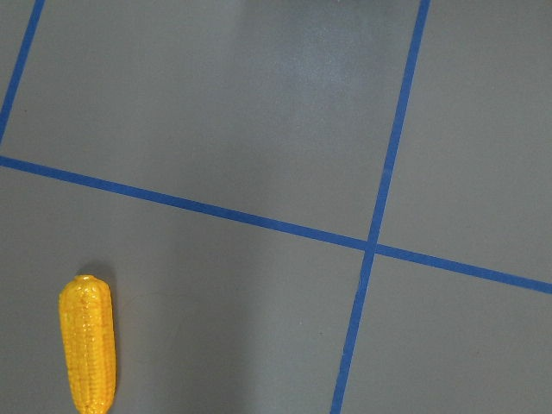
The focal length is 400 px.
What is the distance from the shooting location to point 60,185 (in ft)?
1.353

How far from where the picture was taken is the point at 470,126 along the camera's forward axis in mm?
425

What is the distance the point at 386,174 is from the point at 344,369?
0.205 m

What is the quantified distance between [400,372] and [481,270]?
135 mm

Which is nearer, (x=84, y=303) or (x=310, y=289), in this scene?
(x=84, y=303)

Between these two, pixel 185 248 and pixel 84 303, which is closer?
pixel 84 303

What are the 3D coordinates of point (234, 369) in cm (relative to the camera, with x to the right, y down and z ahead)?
(-4.2, 16.6, 40.2)

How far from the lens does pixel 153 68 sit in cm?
42.3

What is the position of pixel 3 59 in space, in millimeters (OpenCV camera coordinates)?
(-291, -155, 422)

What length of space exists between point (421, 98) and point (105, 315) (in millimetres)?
389

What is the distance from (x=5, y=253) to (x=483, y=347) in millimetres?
500

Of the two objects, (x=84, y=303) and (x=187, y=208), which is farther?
(x=187, y=208)

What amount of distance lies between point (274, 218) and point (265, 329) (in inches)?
4.48

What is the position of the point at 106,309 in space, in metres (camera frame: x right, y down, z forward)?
(-0.163, 0.100, 0.382)

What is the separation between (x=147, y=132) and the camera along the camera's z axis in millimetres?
418

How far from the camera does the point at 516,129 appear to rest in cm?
42.5

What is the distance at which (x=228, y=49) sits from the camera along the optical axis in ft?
1.397

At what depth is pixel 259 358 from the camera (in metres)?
0.403

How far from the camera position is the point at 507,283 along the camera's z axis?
0.413 m

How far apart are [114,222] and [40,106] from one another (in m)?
0.147

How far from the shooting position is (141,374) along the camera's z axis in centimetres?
40.0
